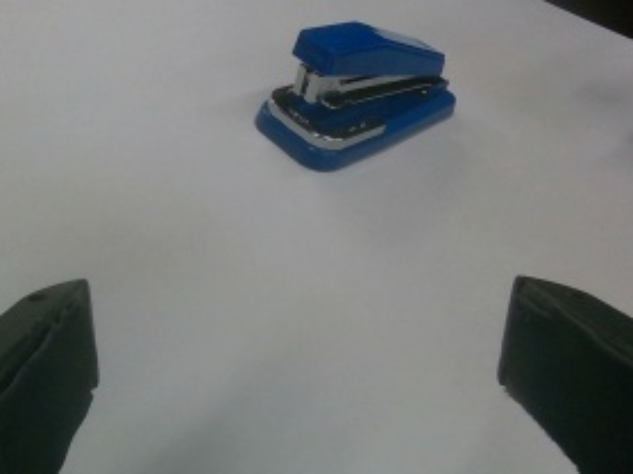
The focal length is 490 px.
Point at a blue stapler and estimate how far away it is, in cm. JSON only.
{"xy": [368, 96], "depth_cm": 26.1}
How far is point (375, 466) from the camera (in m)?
0.152
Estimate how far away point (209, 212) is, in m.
0.217
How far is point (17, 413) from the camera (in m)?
0.068
